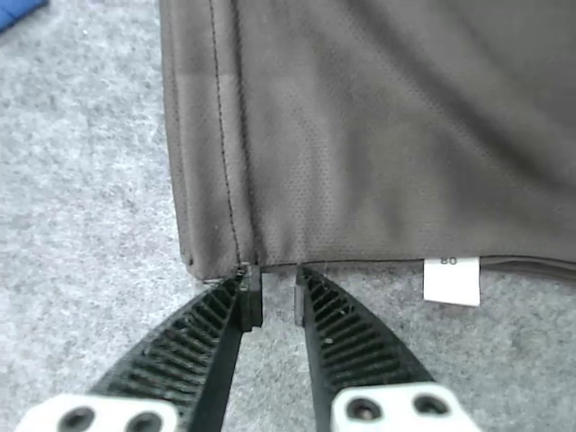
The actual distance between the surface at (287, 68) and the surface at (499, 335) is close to 4.3 in.
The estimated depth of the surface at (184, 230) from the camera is 5.1 in.
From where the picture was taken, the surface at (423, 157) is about 4.9 in away.
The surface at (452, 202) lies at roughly 5.0 in from the camera.
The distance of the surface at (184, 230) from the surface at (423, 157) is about 3.0 in.
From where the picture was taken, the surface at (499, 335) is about 5.2 in away.
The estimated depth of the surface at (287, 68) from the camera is 4.8 in.
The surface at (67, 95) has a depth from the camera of 5.1 in.
